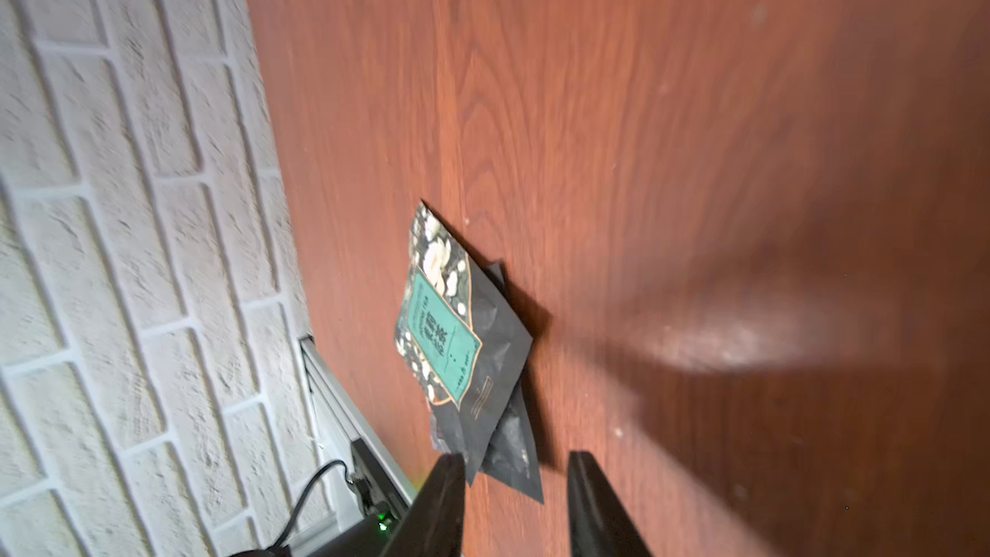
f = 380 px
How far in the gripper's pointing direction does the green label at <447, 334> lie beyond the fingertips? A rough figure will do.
Measured along the approach axis, the fingertips are short of the green label at <447, 334> by 6 cm.

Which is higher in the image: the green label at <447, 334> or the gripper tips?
In the image, the green label at <447, 334> appears higher than the gripper tips.

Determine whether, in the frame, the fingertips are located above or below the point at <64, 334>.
In the frame, the fingertips are below the point at <64, 334>.

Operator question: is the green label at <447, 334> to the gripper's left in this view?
yes

